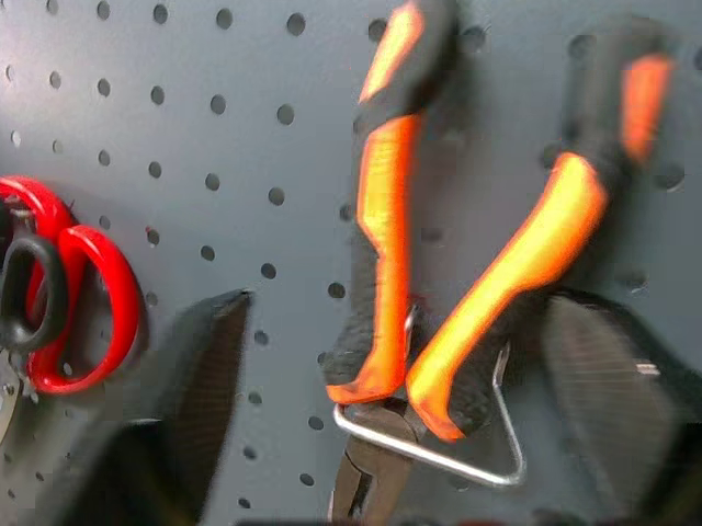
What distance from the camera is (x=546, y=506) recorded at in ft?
0.40

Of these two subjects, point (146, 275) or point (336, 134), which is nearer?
point (336, 134)

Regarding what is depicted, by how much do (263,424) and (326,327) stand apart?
0.05 metres

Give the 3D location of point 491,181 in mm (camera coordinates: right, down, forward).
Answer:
(38, -22, 113)

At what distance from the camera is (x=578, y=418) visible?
85 mm

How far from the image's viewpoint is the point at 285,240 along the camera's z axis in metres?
0.14

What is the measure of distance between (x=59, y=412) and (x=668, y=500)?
0.811 feet

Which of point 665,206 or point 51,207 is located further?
point 51,207

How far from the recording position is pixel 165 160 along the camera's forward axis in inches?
6.18

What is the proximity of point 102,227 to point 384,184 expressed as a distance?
0.13 meters

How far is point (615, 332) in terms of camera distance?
74 mm

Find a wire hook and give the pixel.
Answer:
[441, 458]

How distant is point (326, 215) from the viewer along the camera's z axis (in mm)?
137

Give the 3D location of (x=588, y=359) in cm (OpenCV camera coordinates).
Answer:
(4.6, 1.8, 8.2)

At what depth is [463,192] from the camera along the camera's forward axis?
11.6 cm

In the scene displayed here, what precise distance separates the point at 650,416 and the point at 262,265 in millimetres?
116

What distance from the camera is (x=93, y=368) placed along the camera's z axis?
0.644 feet
